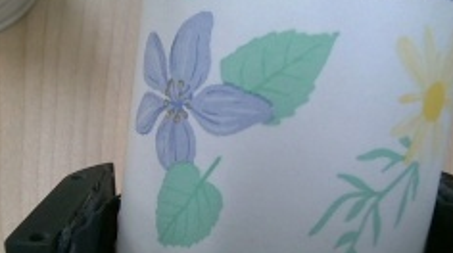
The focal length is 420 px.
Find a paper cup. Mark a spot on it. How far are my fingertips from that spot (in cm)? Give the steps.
Where the fingertips would meet: at (250, 193), depth ≈ 11.2 cm
Paper cup: at (302, 48), depth ≈ 4.9 cm
Ahead = object depth − fingertip depth = 4.9 − 11.2 = -6.3 cm
Right of the fingertips ≈ 0.1 cm
Down from the fingertips ≈ -1.8 cm
Straight-line distance = √(ahead² + right² + down²) = √((-6.3)² + 0.1² + (-1.8)²) = 6.6 cm
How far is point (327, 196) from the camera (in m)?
0.053
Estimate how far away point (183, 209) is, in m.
0.056
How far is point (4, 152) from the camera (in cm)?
18.1
